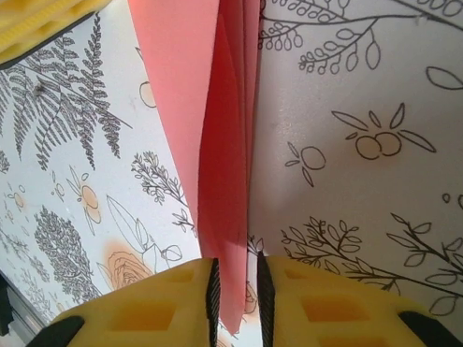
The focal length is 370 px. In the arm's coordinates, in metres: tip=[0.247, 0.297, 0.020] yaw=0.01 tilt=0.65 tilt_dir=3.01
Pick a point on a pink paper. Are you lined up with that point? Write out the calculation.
Pink paper: at (223, 204)
Spot straight below the gripper: (257, 255)
Offset right in the picture ≈ -0.009 m
Offset up in the picture ≈ 0.014 m
Picture right, in the arm's axes = (cos(yaw), sin(yaw)) = (cos(0.01), sin(0.01)) = (1.000, 0.010)
Picture up, in the arm's axes = (-sin(yaw), cos(yaw)) = (-0.010, 1.000)
Move = offset right · picture right + offset up · picture up = -0.009 · (1.000, 0.010) + 0.014 · (-0.010, 1.000) = (-0.009, 0.014) m
Goal = tip + move = (0.247, 0.297) + (-0.009, 0.014) = (0.238, 0.311) m
Distance to move = √((-0.009)² + 0.014²) = 0.017 m
Lined up (within 0.02 m)? 0.017 < 0.02, so yes
